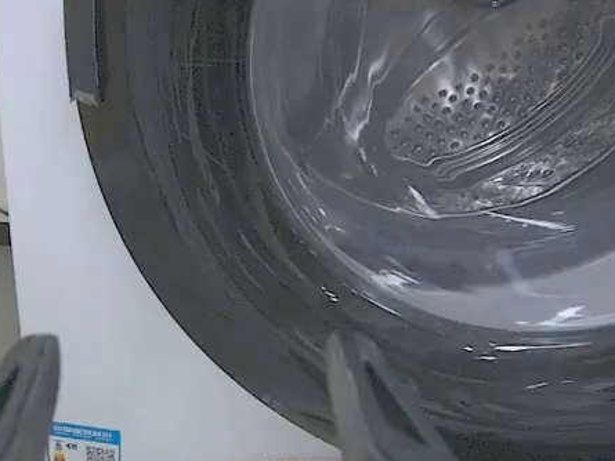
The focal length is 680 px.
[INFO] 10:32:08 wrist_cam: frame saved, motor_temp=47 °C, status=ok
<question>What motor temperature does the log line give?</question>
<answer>47 °C</answer>
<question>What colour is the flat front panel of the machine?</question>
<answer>White</answer>
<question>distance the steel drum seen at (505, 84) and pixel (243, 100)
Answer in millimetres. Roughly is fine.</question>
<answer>around 174 mm</answer>
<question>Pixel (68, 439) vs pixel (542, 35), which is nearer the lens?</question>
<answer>pixel (542, 35)</answer>
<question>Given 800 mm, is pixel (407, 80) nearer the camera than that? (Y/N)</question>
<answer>Y</answer>
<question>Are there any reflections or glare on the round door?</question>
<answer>Yes, several bright reflections</answer>
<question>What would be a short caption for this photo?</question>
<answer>Gripper facing a front-loading washing machine</answer>
